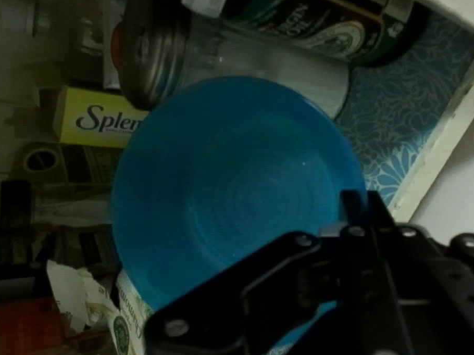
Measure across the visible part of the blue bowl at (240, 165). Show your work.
True size ≈ 11.7 cm
Edge pixels: (113, 227), (332, 122)
Size in the image = √((332 − 113)² + (227 − 122)²) = 243 px
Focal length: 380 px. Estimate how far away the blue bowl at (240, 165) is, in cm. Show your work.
Distance from the camera = focal length × true size ÷ size in the image = 380 × 11.7 ÷ 243 = 18.3 cm
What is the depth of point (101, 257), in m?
0.346
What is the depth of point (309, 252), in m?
0.116
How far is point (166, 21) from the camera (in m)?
0.197
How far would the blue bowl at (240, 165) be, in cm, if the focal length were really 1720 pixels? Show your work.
Distance from the camera = focal length × true size ÷ size in the image = 1720 × 11.7 ÷ 243 = 82.8 cm
